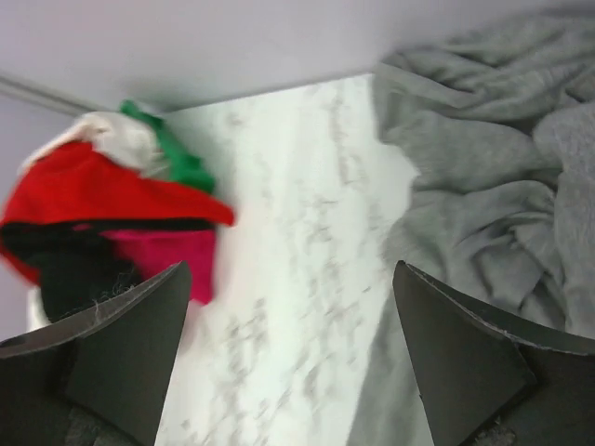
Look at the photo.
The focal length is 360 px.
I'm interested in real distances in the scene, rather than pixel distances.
spatial distance point (69, 41) to point (449, 46):
37.4 centimetres.
direct distance point (444, 252)–point (515, 225):
4.2 centimetres.
depth of point (548, 62):
21.4 centimetres.
point (515, 225) depth (from camera):
21.1 centimetres.
point (444, 252) depth from viewpoint:
22.9 centimetres.
d(point (503, 202), point (574, 125)):
5.4 centimetres.
which farther point (503, 202) or point (69, 41):
Point (69, 41).
